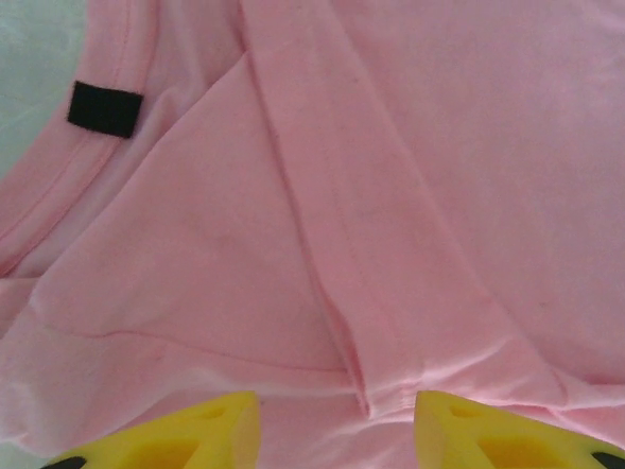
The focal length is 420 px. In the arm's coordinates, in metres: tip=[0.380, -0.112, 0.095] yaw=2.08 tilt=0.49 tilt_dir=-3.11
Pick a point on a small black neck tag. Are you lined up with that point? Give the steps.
Small black neck tag: at (104, 108)
Spot straight below the gripper: (291, 339)
Gap right in the picture ≈ -0.066 m
Gap up in the picture ≈ 0.087 m
Picture right, in the arm's axes = (cos(yaw), sin(yaw)) = (cos(2.08), sin(2.08)) = (-0.487, 0.873)
Picture up, in the arm's axes = (-sin(yaw), cos(yaw)) = (-0.873, -0.487)
Move = gap right · picture right + gap up · picture up = -0.066 · (-0.487, 0.873) + 0.087 · (-0.873, -0.487) = (-0.044, -0.100) m
Goal = tip + move = (0.380, -0.112) + (-0.044, -0.100) = (0.336, -0.212) m
Length of the move = √((-0.044)² + (-0.100)²) = 0.109 m
Lined up (within 0.02 m)? 0.109 ≥ 0.02, so no
